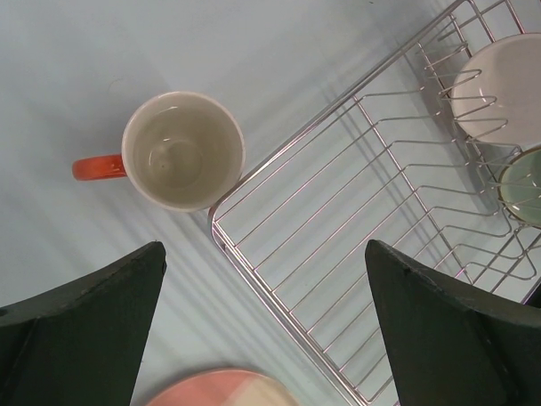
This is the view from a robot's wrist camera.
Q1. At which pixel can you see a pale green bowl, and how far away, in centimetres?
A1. 528,174, 40.0 centimetres

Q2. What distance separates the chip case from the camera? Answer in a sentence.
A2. No chip case in view, so I can't say.

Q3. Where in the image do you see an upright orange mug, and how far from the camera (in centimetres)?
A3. 183,150, 32.4 centimetres

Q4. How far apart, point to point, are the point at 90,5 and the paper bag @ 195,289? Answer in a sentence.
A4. No paper bag in view, so I can't say.

